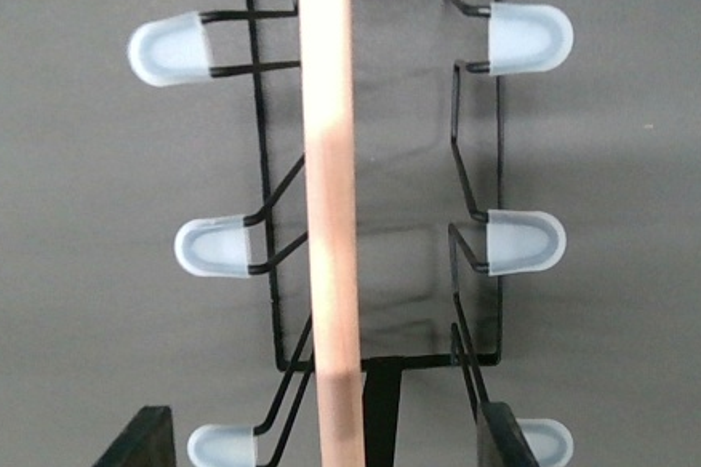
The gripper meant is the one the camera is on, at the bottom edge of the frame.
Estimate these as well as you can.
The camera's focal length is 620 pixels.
what in-plane offset gets the end effector aligned with the handle at column 328, row 147 in the wrist cam view
(in cm) No need to be exact.
Answer:
Just 0 cm to the right and 8 cm up.
the depth at the handle at column 328, row 147? (in cm) No need to be exact.
Answer:
17 cm, roughly.
